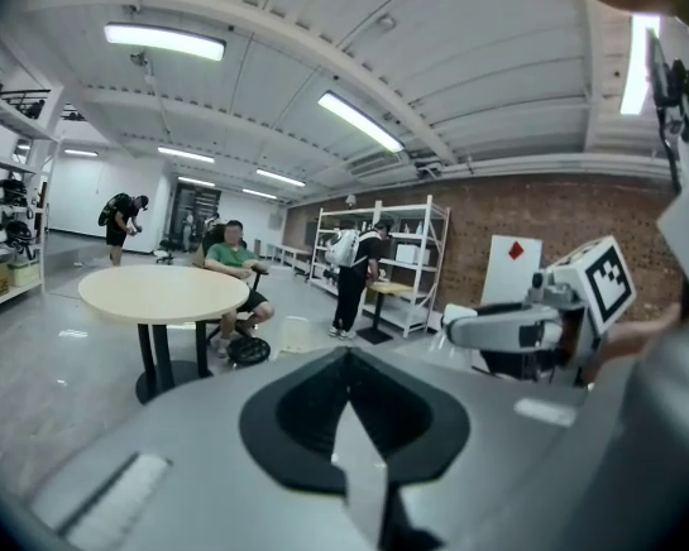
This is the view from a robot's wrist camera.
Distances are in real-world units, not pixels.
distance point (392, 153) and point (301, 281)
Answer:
approx 3.71 metres
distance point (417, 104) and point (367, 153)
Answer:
approx 1.21 metres
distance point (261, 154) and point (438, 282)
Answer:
approx 4.29 metres
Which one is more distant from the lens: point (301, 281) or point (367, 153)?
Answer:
Probably point (301, 281).
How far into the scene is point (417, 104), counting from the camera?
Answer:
Estimated at 1.57 metres.
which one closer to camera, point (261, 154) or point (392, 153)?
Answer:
Point (392, 153), I think.
